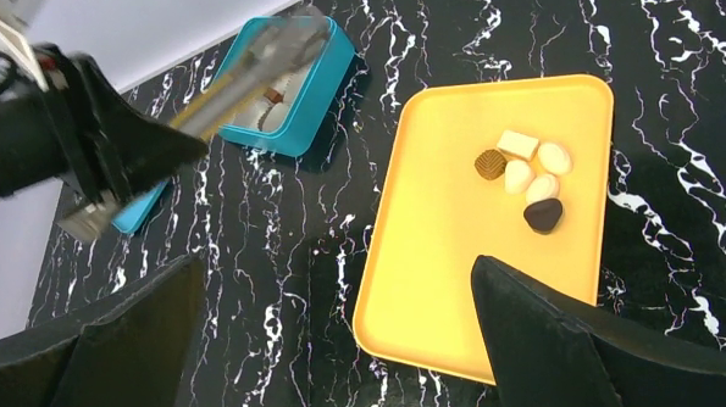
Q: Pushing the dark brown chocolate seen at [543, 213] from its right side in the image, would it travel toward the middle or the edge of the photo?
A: the middle
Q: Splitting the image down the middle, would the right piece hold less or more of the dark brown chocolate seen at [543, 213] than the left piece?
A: more
